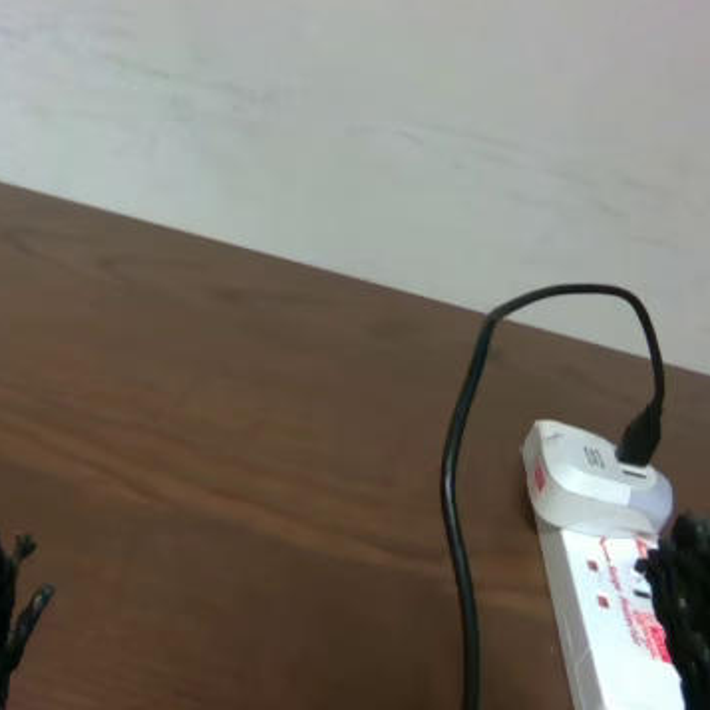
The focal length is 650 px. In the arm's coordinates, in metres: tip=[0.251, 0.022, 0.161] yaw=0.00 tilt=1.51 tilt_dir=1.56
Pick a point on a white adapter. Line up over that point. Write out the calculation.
White adapter: at (591, 472)
Where the gripper would land: below the image
Offset right in the image ≈ 0.163 m
Offset up in the image ≈ 0.196 m
Image right, in the arm's axes = (cos(yaw), sin(yaw)) = (cos(0.00), sin(0.00)) = (1.000, 0.000)
Image up, in the arm's axes = (-sin(yaw), cos(yaw)) = (0.000, 1.000)
Move = offset right × image right + offset up × image up = 0.163 × (1.000, 0.000) + 0.196 × (0.000, 1.000) = (0.163, 0.196) m
New position = tip + move = (0.251, 0.022) + (0.163, 0.196) = (0.414, 0.218) m
Length of the move = √(0.163² + 0.196²) = 0.255 m
Already lined up (within 0.02 m)? 0.255 ≥ 0.02, so no
